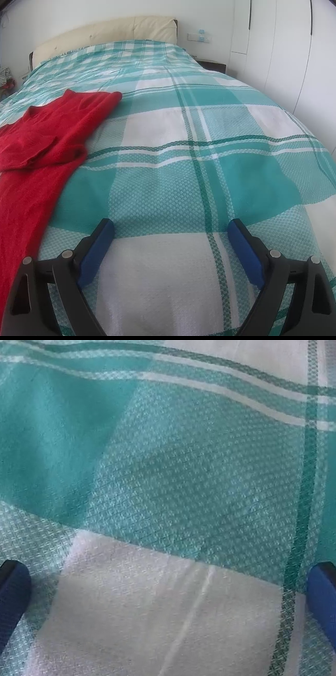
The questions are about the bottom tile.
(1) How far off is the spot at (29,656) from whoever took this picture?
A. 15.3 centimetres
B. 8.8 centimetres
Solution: B. 8.8 centimetres
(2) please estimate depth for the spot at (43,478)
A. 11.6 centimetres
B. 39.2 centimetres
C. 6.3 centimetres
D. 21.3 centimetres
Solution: A. 11.6 centimetres
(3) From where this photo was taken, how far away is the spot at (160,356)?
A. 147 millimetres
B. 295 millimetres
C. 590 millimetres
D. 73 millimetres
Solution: A. 147 millimetres
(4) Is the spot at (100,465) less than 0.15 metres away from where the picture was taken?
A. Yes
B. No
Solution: A. Yes
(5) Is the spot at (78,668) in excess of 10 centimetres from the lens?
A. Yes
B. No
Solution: B. No
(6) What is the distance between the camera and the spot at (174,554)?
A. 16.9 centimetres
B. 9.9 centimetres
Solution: B. 9.9 centimetres
